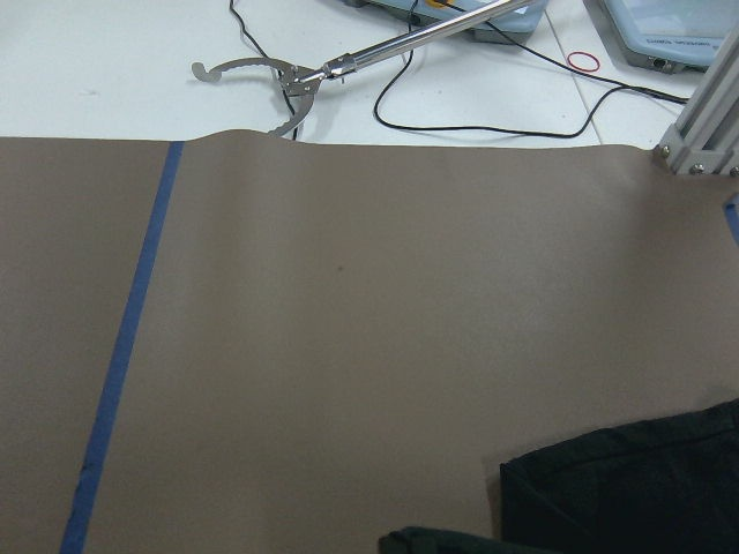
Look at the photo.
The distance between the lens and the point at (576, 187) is 15.4 inches.
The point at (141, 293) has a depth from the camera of 12.6 inches.
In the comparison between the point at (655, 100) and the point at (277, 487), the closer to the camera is the point at (277, 487).
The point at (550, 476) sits 10.5 inches from the camera.
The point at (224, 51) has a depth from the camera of 25.7 inches.
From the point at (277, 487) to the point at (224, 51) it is 22.1 inches.
